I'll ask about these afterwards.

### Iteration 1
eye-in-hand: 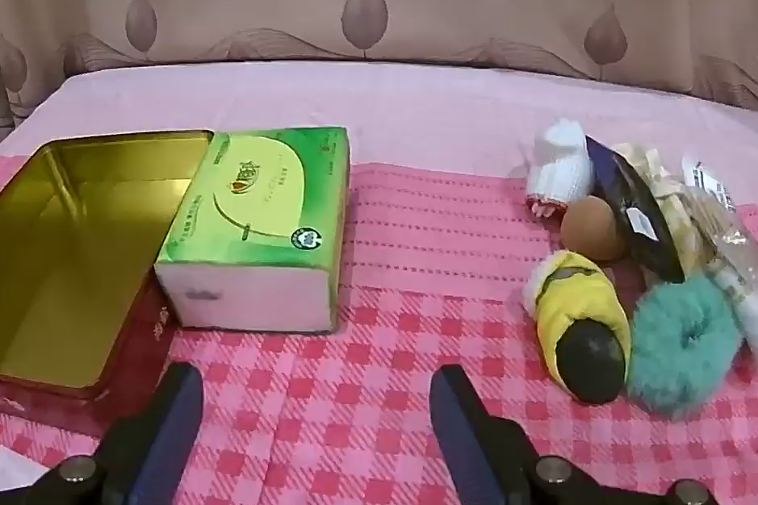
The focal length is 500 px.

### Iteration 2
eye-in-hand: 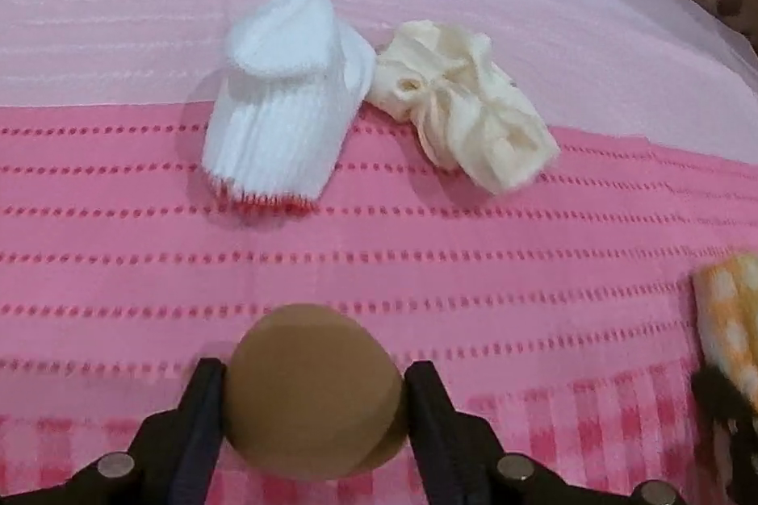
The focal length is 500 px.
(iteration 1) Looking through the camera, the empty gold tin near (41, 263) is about 14.4 inches away.
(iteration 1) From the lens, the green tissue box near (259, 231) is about 10.6 inches away.
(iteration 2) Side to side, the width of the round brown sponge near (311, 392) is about 1.6 inches.
